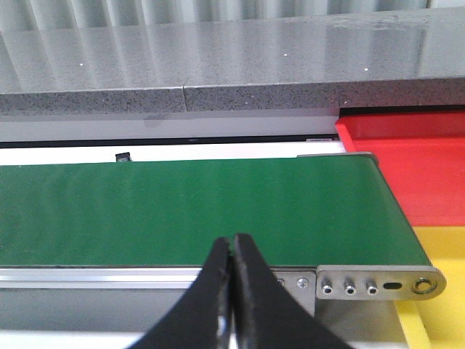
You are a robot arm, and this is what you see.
Q1. How far away from the fingertips is the yellow plastic tray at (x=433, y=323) (mm)? Leave out the unit.
A1. 229

